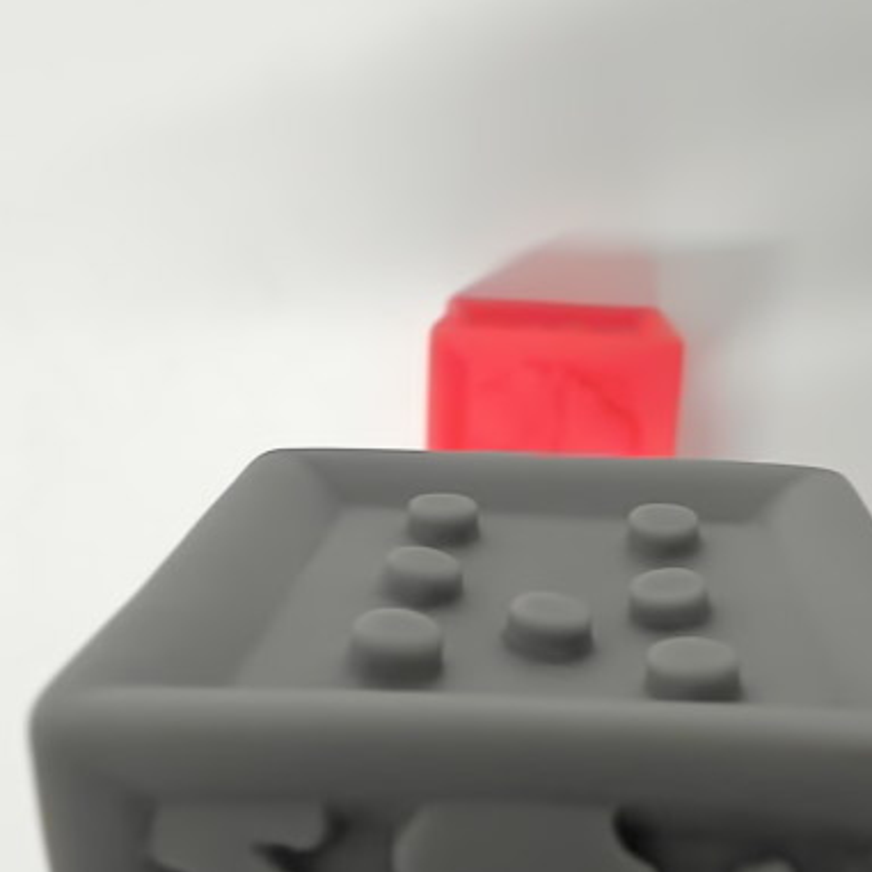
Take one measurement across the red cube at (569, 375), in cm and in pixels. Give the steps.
True span ~ 5.2 cm
Opposite edges: (430, 372), (679, 379)
Span in pixels = sqrt((679 - 430)**2 + (379 - 372)**2) = 249 px
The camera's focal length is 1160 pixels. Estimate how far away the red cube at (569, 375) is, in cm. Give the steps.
Depth = focal length * true span / span in pixels = 1160 * 5.2 / 249 = 24.2 cm
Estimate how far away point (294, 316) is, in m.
0.293
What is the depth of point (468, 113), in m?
0.278
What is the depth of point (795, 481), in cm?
10.6
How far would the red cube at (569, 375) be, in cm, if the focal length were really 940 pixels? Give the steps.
Depth = focal length * true span / span in pixels = 940 * 5.2 / 249 = 19.6 cm
